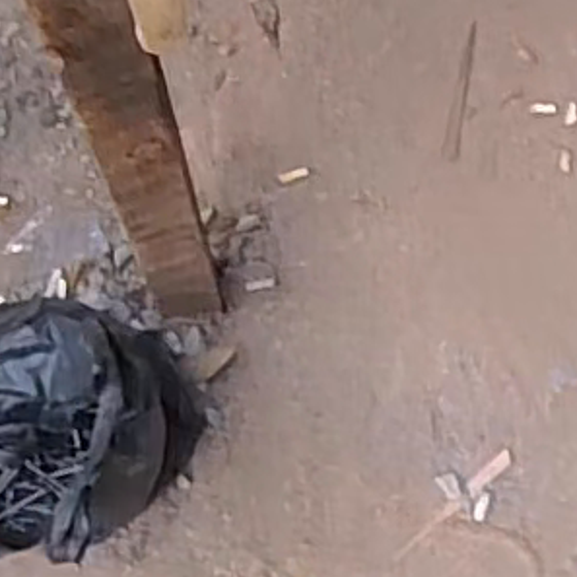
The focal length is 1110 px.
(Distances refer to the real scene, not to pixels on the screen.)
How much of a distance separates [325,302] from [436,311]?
100 millimetres

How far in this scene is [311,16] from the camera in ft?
3.678

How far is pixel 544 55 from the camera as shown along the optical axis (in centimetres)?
109.7

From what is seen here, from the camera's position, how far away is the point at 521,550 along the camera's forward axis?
0.933 meters

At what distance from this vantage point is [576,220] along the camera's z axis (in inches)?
40.91

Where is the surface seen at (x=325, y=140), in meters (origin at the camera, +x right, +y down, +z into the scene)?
(0.036, -0.143, 1.070)

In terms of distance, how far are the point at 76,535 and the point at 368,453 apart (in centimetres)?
30.8

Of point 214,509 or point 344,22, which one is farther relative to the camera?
point 344,22

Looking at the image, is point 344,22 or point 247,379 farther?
point 344,22

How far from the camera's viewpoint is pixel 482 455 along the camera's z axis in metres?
0.957

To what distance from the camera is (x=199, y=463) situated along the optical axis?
3.130ft

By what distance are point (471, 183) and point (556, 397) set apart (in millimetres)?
218

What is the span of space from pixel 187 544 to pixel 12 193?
0.370 m

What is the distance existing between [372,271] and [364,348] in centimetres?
7.7

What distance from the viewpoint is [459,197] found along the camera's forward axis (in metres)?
1.054

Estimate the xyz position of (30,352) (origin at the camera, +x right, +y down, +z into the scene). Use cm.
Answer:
(-20.9, 5.2, 89.3)

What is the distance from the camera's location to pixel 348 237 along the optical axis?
1040 millimetres

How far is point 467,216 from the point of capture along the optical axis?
104.6 cm

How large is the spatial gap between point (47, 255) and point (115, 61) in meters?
0.423

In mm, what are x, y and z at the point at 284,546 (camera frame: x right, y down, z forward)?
(-4, 213, 933)
